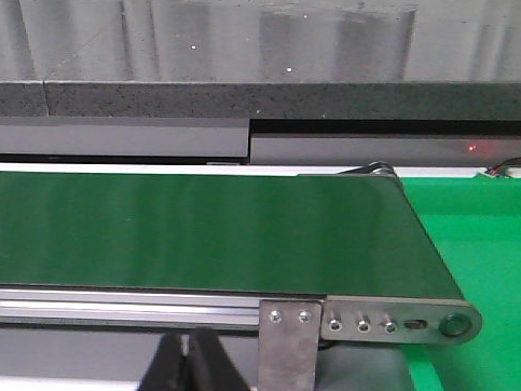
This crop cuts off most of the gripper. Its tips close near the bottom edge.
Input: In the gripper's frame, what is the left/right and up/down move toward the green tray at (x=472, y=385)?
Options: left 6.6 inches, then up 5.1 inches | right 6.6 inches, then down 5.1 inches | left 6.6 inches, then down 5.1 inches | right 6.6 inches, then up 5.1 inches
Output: right 6.6 inches, then down 5.1 inches
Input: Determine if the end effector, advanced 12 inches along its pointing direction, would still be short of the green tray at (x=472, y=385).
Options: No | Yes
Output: No
